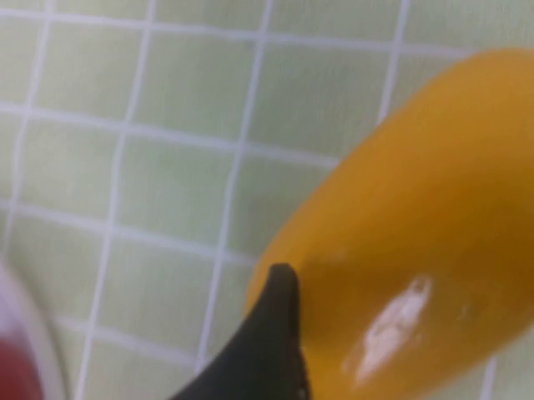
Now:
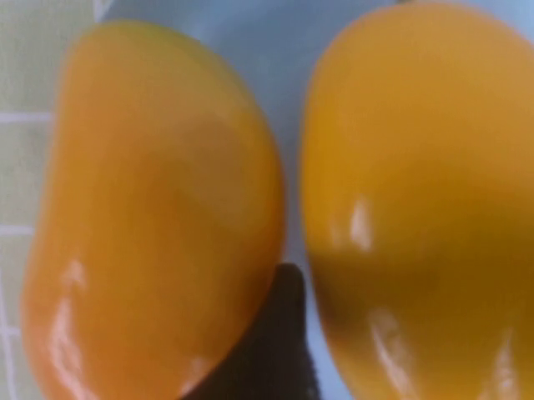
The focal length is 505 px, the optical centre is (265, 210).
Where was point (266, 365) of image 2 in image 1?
on the gripper
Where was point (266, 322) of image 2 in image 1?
on the gripper
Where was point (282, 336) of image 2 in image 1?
on the gripper
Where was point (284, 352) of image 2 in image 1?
on the gripper
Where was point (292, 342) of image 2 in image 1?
on the gripper
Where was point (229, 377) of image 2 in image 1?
on the gripper
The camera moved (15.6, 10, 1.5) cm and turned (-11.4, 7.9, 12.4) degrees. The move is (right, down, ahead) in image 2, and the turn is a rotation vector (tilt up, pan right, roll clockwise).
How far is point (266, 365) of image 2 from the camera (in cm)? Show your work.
In image 1: it moves with the camera, so can't triangulate
Estimated depth ≈ 7.3 cm
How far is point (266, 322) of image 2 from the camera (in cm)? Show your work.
In image 1: it moves with the camera, so can't triangulate
Estimated depth ≈ 8.7 cm
